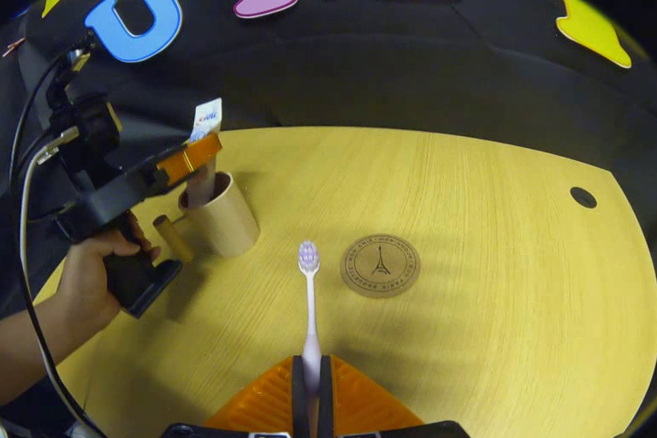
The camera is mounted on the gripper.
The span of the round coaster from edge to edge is 4 in.
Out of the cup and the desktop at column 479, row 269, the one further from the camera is the cup.
